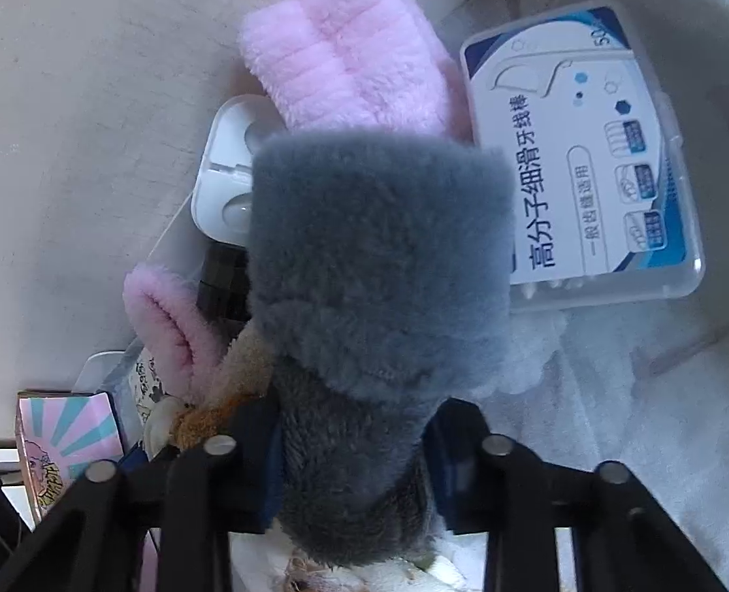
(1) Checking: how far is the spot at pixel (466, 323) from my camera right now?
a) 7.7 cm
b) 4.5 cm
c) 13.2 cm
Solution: a
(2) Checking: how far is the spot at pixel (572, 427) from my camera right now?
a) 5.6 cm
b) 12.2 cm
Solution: b
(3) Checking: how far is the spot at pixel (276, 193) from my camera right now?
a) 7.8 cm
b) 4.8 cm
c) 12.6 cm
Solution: a
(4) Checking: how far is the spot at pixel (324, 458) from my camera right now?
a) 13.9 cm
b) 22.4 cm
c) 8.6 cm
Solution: c
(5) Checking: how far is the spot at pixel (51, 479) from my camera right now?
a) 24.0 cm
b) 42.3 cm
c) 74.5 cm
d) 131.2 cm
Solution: a
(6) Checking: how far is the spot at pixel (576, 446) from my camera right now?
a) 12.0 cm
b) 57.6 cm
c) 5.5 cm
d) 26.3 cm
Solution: a
